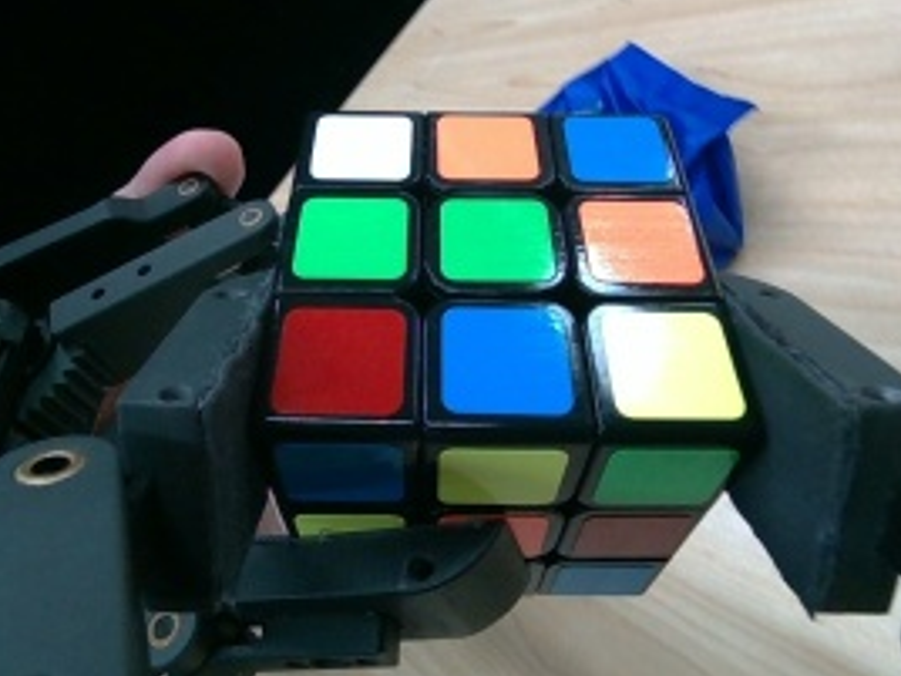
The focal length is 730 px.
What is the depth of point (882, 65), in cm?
25.9
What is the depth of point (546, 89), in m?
0.382
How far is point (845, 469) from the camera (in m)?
0.065
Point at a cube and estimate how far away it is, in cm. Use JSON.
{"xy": [499, 344], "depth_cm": 8.1}
